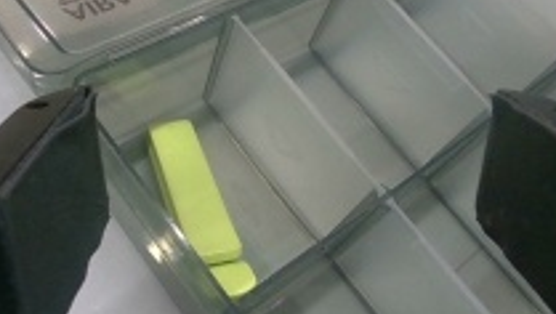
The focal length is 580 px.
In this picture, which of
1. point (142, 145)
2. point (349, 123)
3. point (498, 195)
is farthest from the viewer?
point (349, 123)

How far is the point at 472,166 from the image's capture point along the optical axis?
18.2 cm

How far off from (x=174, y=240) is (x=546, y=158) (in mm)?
74

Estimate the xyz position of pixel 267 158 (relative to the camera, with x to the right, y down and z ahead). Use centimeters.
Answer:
(-0.3, 0.1, 17.5)

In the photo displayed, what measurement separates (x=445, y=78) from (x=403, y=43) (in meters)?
0.017

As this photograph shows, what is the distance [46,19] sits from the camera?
17.0cm

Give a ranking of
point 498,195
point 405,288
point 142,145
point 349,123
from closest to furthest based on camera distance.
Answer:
1. point 498,195
2. point 405,288
3. point 142,145
4. point 349,123

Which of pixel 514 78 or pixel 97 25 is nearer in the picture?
pixel 97 25

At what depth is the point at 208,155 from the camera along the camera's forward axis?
7.07 inches

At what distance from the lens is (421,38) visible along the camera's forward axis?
0.173 m

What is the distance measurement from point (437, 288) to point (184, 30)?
92mm

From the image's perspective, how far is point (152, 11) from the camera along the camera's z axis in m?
0.179

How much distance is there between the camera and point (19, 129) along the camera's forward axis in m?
0.083

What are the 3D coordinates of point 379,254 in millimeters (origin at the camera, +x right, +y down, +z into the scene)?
(27, 26, 154)

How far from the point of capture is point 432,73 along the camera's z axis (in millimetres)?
176

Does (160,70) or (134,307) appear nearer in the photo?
(134,307)

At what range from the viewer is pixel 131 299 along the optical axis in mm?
153

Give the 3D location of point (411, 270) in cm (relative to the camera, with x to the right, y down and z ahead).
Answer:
(3.4, 2.9, 14.7)

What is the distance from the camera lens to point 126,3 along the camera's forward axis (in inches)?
7.03

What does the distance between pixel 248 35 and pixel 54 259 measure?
91 mm

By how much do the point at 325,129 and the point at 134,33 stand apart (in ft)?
0.220
